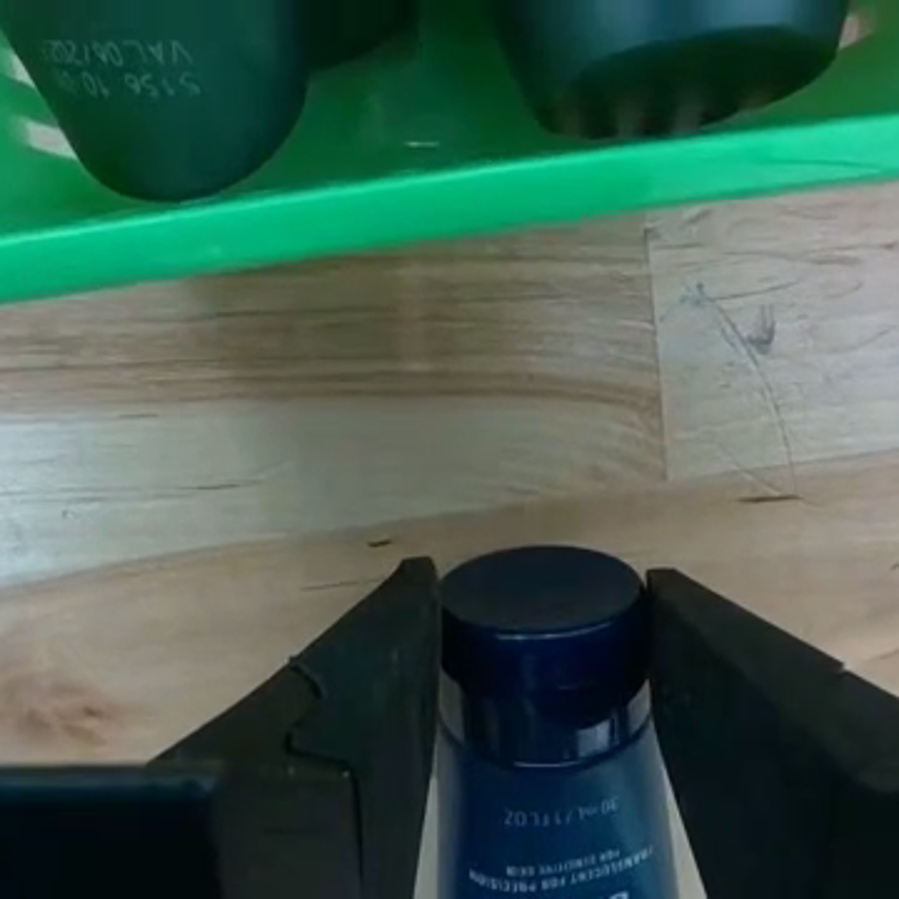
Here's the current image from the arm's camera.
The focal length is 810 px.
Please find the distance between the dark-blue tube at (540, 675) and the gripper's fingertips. Distance from the claw tips to the dark-blue tube at (540, 675) is estimated at 1.2 cm.
